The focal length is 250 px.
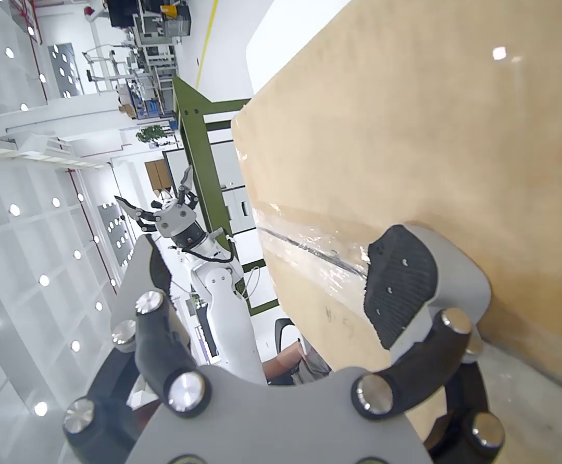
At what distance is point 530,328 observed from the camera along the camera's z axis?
0.207ft

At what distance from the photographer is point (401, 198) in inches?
3.62

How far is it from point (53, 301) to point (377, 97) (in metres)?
6.568

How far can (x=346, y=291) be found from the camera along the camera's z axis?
0.518 ft

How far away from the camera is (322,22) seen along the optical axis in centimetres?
31.4

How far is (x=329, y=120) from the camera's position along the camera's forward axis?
11.4 centimetres

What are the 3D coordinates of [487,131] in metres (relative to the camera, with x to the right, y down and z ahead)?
(0.053, -0.026, 0.058)

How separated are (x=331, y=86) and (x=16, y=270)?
20.381 feet

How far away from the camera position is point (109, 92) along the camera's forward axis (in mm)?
5167

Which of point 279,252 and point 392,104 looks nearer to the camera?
point 392,104

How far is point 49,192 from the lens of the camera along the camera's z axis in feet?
18.079

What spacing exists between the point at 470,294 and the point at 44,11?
25.783ft

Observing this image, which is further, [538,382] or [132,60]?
[132,60]

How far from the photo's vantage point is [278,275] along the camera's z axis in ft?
0.941

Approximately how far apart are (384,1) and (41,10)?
7.836m

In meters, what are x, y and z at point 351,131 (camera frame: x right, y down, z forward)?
(0.030, -0.043, 0.104)

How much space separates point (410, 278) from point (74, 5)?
755.0cm

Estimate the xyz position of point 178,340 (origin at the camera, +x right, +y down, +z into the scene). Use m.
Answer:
(-0.031, 0.032, 0.075)

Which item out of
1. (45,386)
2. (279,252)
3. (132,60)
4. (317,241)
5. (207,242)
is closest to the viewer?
(317,241)

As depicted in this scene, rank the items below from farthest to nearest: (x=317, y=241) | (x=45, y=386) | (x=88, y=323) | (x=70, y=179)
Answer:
(x=70, y=179)
(x=88, y=323)
(x=45, y=386)
(x=317, y=241)

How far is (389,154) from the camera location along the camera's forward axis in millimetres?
89

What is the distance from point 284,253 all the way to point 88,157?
7875 mm

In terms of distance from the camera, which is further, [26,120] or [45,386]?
[26,120]
